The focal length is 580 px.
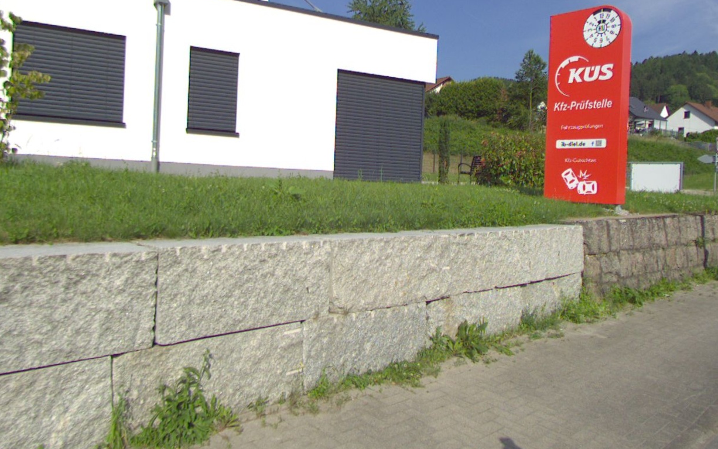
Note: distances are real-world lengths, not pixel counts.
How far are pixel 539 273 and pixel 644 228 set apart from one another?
2667mm

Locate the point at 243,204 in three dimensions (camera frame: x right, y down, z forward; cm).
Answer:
(-94, -16, 469)

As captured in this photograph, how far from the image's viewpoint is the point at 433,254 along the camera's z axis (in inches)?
185

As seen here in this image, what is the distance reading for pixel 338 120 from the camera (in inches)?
462

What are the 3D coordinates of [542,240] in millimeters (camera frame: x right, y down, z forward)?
(1829, 153, 5972)

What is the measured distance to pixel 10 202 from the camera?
10.9 feet

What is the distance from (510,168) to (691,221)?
5288mm

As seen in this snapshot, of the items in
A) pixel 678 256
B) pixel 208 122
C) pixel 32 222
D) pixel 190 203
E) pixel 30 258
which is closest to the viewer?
pixel 30 258

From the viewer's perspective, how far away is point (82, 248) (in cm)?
289

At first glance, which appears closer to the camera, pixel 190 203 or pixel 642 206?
pixel 190 203

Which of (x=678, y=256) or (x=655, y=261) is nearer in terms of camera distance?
(x=655, y=261)

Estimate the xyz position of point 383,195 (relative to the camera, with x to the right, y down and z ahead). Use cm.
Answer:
(25, -29, 618)

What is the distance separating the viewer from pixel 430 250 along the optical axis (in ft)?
15.3

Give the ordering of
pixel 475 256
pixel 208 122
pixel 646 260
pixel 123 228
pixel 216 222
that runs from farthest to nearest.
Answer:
pixel 208 122
pixel 646 260
pixel 475 256
pixel 216 222
pixel 123 228

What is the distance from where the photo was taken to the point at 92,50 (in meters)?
9.22

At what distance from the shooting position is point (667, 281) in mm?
8049

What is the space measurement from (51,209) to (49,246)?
1.62 feet

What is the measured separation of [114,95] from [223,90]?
6.26ft

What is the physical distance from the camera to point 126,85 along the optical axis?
9.51 m

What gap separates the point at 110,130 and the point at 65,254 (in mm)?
7443

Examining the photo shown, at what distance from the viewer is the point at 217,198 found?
4.53 m

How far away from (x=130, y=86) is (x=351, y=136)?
174 inches

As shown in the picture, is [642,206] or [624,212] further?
[642,206]
